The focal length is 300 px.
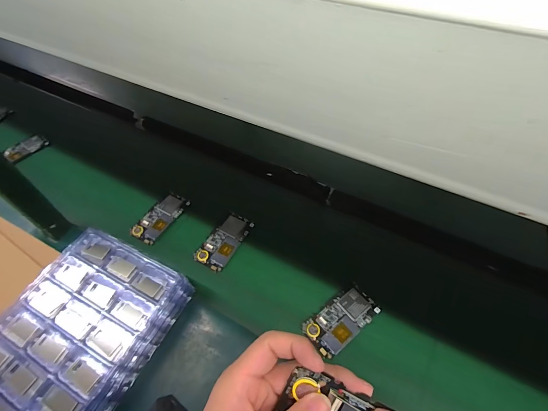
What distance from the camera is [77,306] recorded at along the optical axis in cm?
44.4

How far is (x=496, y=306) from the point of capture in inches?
19.85

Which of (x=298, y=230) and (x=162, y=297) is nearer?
(x=162, y=297)

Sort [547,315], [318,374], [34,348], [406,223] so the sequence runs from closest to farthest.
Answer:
[318,374], [34,348], [547,315], [406,223]

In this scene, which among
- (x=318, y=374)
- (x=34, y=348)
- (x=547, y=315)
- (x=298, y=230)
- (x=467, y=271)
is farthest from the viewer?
(x=298, y=230)

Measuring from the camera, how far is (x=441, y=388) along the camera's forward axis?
42.7 cm

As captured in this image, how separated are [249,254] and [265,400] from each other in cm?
34.7

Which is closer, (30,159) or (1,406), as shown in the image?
(1,406)

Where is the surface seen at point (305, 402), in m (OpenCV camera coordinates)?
(0.022, 0.138, 0.201)

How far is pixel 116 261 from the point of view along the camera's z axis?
47.9 cm

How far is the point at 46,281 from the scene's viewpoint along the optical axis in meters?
0.46

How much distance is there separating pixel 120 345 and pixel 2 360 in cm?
16.0

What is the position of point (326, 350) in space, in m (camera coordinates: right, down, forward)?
(0.081, 0.225, 0.449)

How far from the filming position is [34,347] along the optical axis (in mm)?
406

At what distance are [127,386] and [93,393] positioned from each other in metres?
0.06

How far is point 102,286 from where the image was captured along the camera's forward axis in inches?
17.84

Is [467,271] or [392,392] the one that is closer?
[392,392]

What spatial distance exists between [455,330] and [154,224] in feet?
1.99

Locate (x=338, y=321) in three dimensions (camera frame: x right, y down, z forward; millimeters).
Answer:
(104, 190, 473)

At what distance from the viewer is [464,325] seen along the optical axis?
523 millimetres

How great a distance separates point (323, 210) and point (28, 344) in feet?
1.88

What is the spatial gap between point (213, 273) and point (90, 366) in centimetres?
22.0

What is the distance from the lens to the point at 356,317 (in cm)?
47.6
